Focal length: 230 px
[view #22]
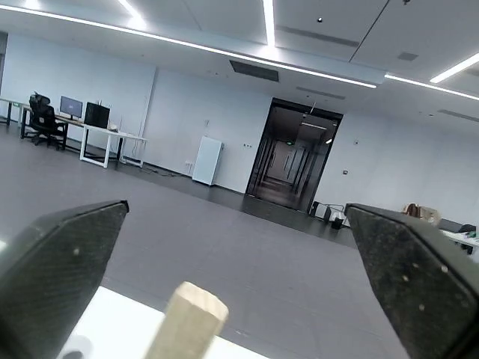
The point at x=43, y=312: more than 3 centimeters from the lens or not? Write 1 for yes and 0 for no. 1
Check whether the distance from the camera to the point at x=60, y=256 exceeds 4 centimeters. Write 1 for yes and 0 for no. 1
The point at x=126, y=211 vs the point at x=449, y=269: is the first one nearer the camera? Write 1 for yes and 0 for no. 0
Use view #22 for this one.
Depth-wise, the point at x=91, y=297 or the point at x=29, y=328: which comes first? The point at x=29, y=328 is nearer.
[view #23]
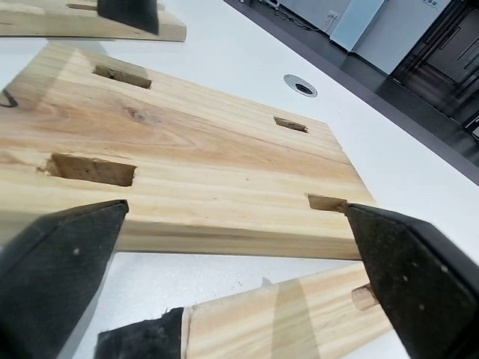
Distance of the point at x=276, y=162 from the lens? Maybe 15.7 centimeters.
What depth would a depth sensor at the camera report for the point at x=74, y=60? Estimated at 14.9 centimeters.
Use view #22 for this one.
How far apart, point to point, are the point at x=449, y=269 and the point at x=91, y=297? approx 10.3 centimeters
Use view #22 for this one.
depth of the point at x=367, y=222 Roughly 8.3 centimeters from the viewpoint.
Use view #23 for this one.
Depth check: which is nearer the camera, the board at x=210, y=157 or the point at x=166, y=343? Pretty sure it's the point at x=166, y=343.
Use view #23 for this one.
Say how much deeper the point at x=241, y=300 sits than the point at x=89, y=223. by 2.7 centimeters
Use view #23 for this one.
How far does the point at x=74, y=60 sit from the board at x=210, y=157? Roughly 11.4 centimeters in a straight line.
